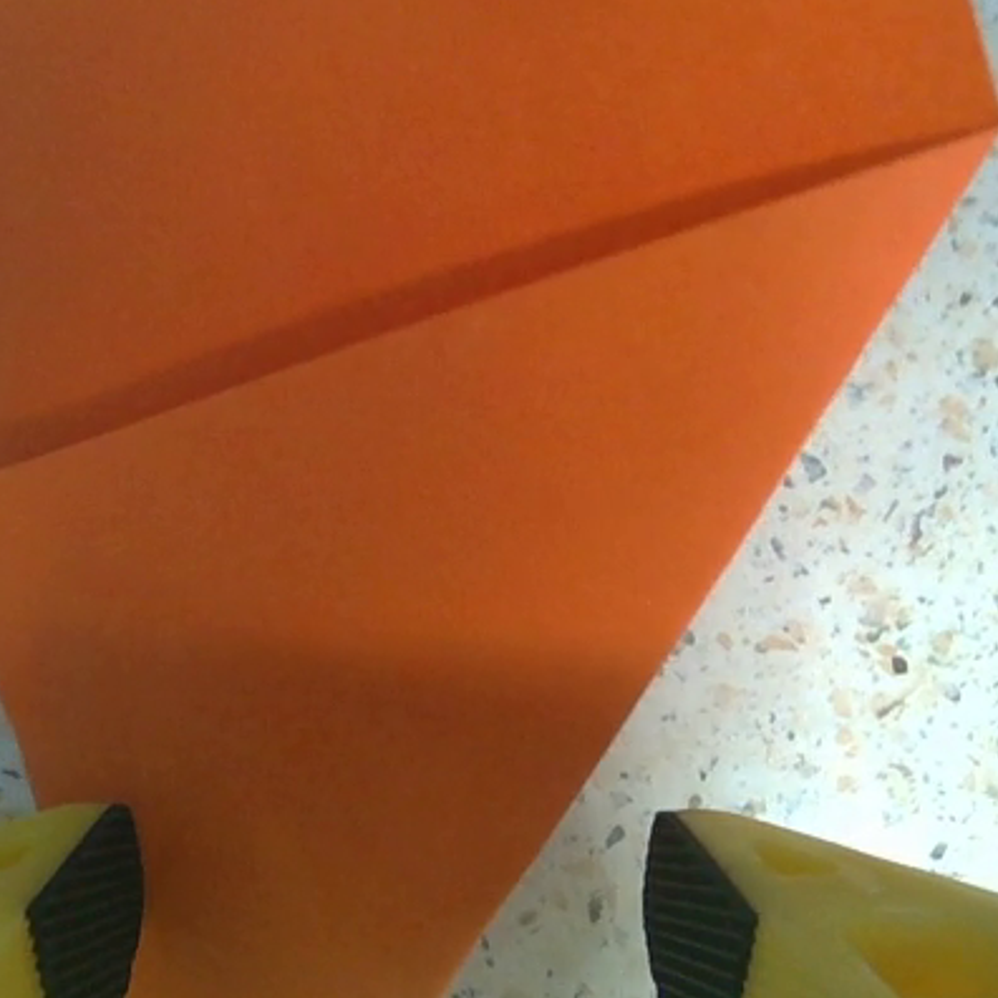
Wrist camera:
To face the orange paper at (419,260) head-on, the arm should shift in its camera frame up.
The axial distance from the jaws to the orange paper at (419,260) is 0.038 meters.
